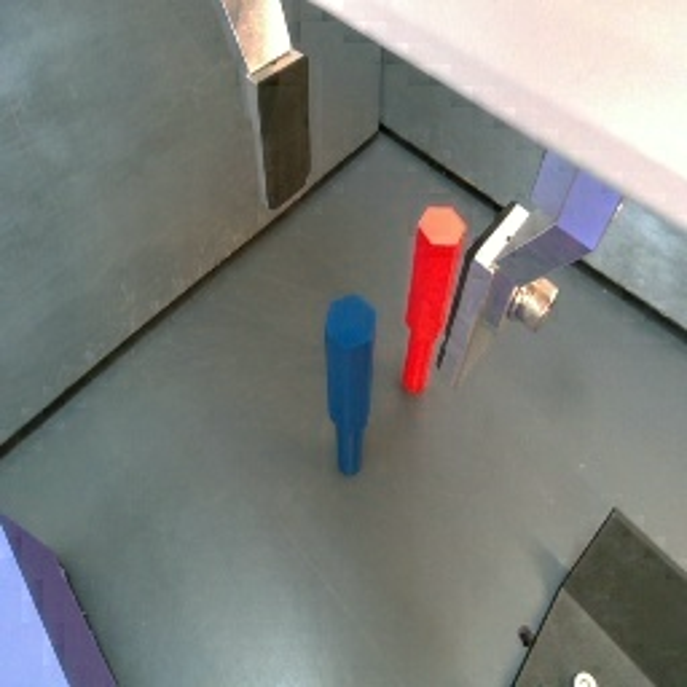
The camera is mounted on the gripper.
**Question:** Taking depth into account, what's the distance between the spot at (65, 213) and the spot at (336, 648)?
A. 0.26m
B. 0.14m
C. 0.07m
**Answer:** A.

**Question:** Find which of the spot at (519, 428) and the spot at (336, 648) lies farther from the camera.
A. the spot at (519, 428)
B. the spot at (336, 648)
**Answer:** A.

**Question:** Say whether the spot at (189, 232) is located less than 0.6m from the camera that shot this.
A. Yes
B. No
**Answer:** A.

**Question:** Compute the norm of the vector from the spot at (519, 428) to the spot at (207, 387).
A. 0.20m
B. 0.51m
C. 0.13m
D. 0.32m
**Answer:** A.

